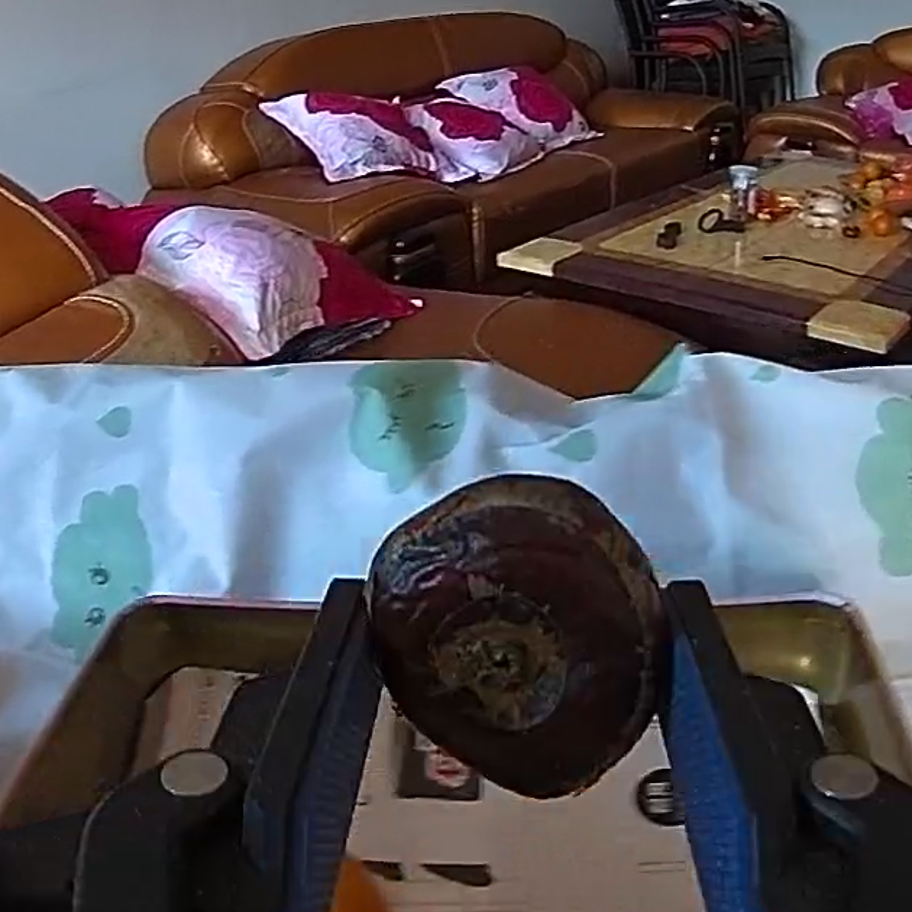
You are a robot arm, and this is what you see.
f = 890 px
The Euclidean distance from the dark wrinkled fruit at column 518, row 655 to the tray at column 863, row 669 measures 13.6 centimeters.
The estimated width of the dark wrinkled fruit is 4.0 centimeters.
